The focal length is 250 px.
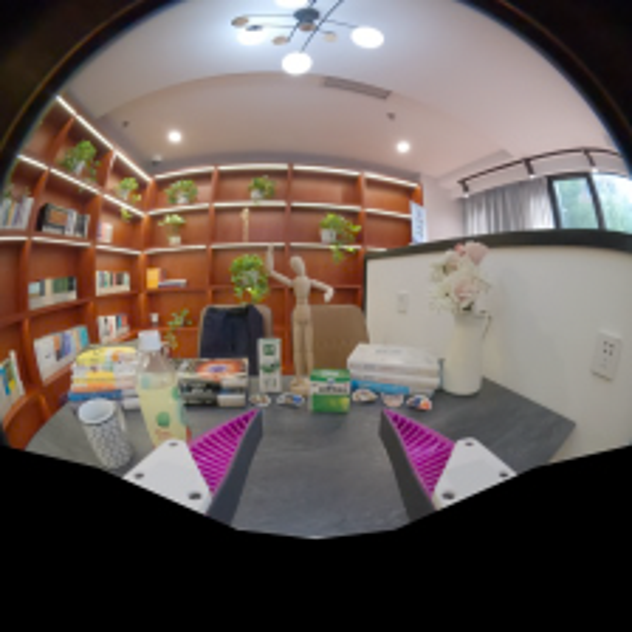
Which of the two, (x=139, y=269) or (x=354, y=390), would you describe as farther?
(x=139, y=269)

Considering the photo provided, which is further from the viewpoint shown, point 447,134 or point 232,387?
point 447,134

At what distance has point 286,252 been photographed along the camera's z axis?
8.030ft

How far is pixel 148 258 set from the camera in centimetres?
217.2

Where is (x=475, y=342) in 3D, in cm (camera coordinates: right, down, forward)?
(38.6, 6.9, 51.1)

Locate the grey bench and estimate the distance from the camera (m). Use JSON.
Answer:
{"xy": [317, 481], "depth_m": 0.295}

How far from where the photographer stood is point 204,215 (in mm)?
2269

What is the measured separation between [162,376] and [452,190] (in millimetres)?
3297

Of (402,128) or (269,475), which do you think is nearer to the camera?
(269,475)

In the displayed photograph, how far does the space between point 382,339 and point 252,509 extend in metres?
1.205

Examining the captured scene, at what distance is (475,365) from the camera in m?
0.515

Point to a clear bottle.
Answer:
(162, 399)

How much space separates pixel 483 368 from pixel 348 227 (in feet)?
6.781

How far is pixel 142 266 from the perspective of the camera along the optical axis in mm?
2077

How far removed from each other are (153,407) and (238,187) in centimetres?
260.9

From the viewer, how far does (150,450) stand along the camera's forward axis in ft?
0.989

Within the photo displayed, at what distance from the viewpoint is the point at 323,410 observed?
501mm

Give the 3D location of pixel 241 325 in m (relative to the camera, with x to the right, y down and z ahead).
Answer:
(-0.362, 0.053, 1.132)

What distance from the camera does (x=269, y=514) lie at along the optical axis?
22.4cm
